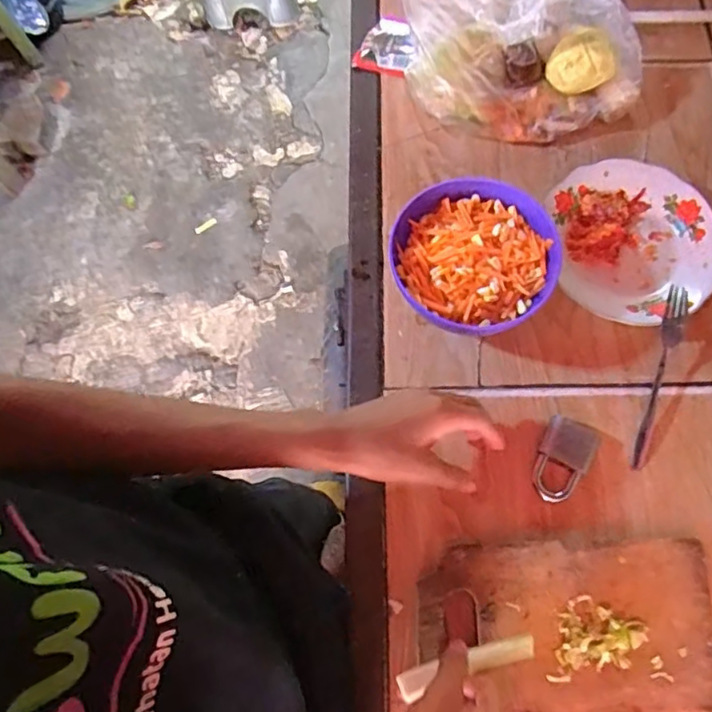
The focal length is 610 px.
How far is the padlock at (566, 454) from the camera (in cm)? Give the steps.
Edges: (577, 421), (546, 503)
True span ≈ 8.0 cm
Span in pixels = sqrt((577 - 546)^2 + (503 - 421)^2) = 88 px
Depth = focal length * true span / span in pixels = 610 * 8.0 / 88 = 55.5 cm
